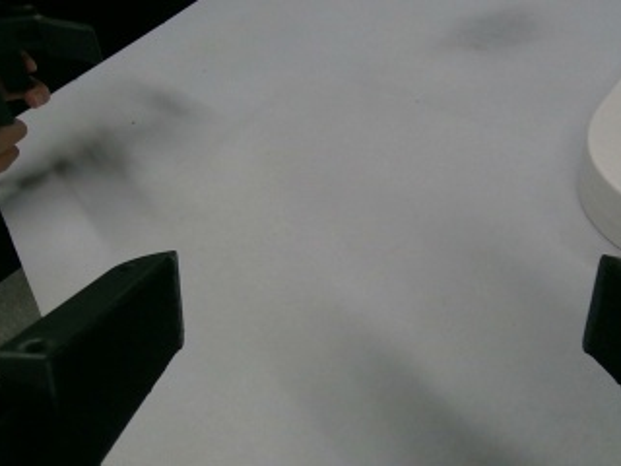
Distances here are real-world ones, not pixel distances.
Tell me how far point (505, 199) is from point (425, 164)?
0.164ft

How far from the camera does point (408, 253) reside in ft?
0.659

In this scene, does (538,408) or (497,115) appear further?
(497,115)

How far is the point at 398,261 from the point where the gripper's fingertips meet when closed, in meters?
0.093

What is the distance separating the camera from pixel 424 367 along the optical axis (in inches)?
6.54

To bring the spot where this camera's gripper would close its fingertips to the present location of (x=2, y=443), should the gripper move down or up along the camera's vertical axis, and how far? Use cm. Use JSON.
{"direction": "down", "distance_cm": 2.0}

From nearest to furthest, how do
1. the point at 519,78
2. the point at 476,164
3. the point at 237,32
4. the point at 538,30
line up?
1. the point at 476,164
2. the point at 519,78
3. the point at 538,30
4. the point at 237,32

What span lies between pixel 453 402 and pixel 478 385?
0.46 inches

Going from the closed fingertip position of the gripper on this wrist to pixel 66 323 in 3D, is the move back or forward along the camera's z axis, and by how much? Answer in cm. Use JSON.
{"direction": "back", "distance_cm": 4.4}

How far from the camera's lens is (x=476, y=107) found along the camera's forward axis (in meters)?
0.244

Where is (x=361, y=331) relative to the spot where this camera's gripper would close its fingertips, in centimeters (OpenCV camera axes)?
(0.7, 3.7, 7.5)

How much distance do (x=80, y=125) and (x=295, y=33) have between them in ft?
0.756

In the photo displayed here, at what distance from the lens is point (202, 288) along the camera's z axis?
238mm

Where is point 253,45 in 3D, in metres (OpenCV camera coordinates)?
(-0.054, -0.179, 0.407)

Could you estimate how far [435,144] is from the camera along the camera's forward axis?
9.38 inches

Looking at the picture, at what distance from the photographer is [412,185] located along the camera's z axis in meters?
0.226

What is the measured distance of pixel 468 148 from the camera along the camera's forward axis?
0.745 ft

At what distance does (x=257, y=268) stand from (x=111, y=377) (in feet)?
0.527

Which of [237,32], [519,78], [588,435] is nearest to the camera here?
[588,435]

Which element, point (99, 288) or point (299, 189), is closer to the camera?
point (99, 288)

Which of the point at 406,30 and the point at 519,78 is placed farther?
the point at 406,30

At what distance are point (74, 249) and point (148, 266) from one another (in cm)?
25.6

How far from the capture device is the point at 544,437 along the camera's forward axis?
136mm

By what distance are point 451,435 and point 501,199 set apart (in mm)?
112

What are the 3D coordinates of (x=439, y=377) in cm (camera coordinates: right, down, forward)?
(5.1, 5.6, 16.1)

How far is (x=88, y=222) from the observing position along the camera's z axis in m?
0.318

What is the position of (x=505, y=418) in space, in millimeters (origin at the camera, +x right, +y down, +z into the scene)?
(69, 66, 144)
